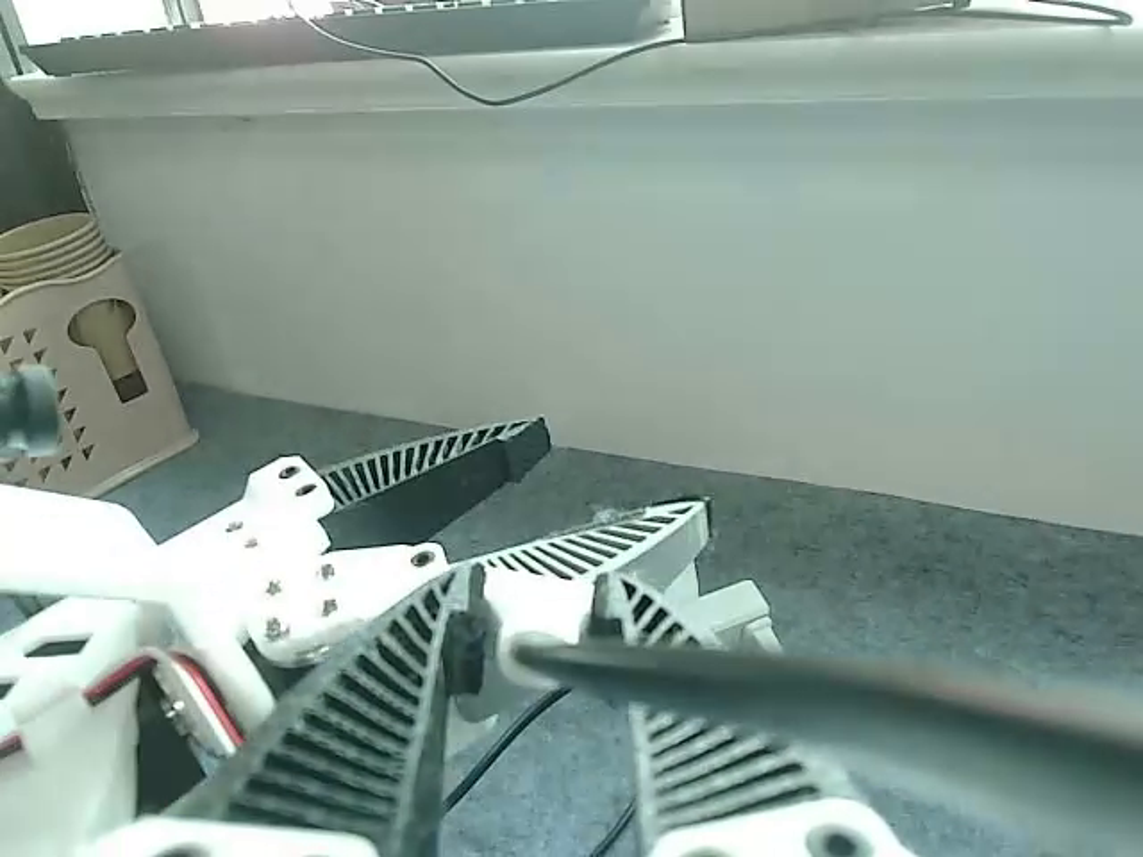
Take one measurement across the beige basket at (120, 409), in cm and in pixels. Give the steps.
Physical span ~ 15.0 cm
Edges: (27, 286), (110, 487)
Span in pixels = sqrt((110 - 27)**2 + (487 - 286)**2) = 217 px
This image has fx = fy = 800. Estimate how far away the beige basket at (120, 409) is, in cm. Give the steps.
Distance from the camera = focal length * physical span / span in pixels = 800 * 15.0 / 217 = 55.3 cm
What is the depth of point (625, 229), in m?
0.486
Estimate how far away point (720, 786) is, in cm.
8.1
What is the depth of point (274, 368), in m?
0.659
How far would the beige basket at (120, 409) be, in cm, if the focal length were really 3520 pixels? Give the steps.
Distance from the camera = focal length * physical span / span in pixels = 3520 * 15.0 / 217 = 243.3 cm
